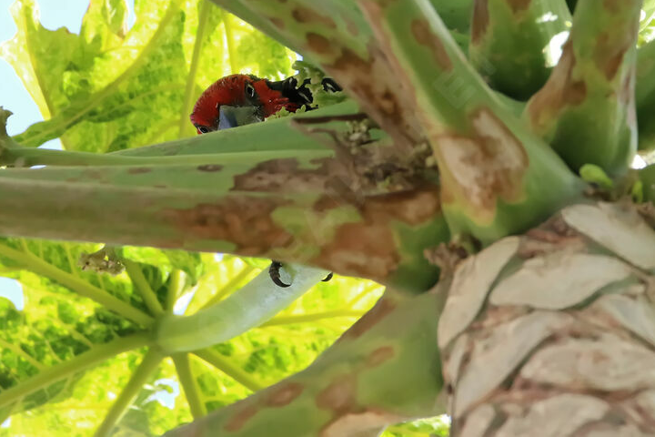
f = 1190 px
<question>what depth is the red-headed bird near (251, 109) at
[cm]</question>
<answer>61.2</answer>
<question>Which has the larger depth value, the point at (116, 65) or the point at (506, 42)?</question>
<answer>point at (116, 65)</answer>
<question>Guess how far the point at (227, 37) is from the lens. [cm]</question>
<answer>72.9</answer>
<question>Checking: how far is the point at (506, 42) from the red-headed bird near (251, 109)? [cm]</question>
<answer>21.3</answer>
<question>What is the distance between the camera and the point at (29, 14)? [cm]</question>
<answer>66.7</answer>
